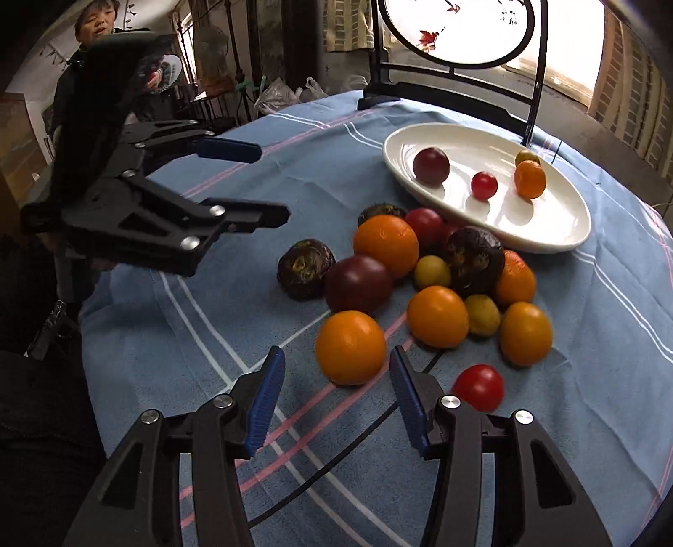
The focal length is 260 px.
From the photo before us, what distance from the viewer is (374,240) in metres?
0.16

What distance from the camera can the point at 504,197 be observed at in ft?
0.77

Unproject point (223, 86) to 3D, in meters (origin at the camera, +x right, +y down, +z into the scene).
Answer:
(-1.172, -2.053, 1.870)

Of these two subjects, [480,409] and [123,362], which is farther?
[123,362]

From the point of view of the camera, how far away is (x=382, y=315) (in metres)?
0.17

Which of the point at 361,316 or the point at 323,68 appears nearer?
the point at 361,316

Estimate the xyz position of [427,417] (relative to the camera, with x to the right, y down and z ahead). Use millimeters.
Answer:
(28, 41, 71)

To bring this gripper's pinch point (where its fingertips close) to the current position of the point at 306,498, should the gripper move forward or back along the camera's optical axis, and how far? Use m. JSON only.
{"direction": "back", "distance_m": 0.029}

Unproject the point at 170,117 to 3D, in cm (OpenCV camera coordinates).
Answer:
(-242.1, -245.2, 255.6)

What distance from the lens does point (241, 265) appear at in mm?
201

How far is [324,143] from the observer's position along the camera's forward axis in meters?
0.33

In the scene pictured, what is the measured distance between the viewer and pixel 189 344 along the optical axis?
158mm

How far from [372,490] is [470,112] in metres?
0.56

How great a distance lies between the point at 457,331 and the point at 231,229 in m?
0.14

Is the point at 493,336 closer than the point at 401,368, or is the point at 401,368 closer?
the point at 401,368

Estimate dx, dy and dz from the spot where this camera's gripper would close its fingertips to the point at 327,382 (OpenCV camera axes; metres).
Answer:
(-0.007, 0.018, 0.012)

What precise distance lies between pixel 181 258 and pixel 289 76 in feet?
5.61

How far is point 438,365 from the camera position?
0.14m

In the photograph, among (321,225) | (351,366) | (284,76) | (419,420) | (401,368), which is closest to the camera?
(419,420)

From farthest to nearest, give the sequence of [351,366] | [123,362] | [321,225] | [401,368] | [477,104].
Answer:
[477,104] → [321,225] → [123,362] → [351,366] → [401,368]

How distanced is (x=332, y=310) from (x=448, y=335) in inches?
2.74

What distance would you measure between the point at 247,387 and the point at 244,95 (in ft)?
7.36

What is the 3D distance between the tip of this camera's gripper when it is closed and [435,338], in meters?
0.06

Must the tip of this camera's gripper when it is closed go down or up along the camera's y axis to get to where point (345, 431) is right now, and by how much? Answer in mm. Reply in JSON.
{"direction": "down", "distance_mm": 41}

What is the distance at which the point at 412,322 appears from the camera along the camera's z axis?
0.15m

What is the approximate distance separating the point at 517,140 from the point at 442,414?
21.71 inches

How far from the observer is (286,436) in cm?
12.3
